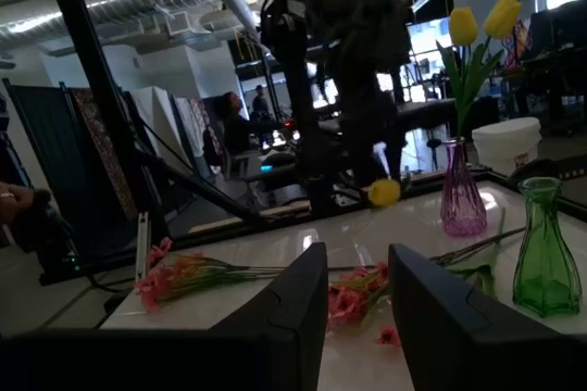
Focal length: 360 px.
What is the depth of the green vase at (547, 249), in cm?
34.9
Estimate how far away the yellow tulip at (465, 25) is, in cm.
44.0
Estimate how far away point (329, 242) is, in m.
0.627
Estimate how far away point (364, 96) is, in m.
0.421
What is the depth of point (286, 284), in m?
0.078
